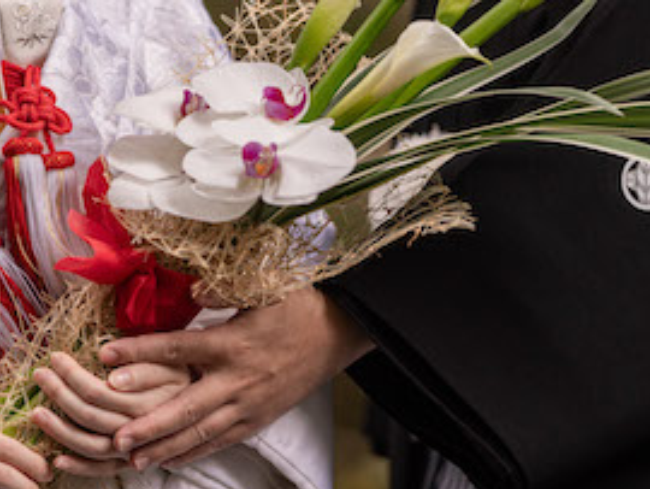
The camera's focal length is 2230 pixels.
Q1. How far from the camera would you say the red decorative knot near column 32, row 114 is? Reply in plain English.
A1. It's about 145 cm away.

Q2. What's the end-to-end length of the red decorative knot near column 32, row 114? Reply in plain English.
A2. About 8 cm.

